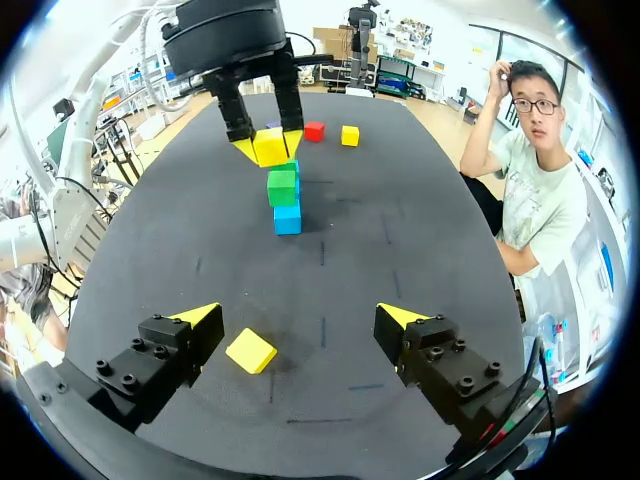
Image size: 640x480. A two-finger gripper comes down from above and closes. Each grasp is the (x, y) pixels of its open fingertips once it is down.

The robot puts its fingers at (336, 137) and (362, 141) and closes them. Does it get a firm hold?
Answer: Yes

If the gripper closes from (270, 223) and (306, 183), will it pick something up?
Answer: Yes

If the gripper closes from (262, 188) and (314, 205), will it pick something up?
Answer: Yes

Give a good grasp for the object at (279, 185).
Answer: [[262, 204], [309, 201]]

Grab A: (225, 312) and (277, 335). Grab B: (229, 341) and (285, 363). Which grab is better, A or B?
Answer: B

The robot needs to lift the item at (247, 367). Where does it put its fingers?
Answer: [[234, 335], [279, 371]]

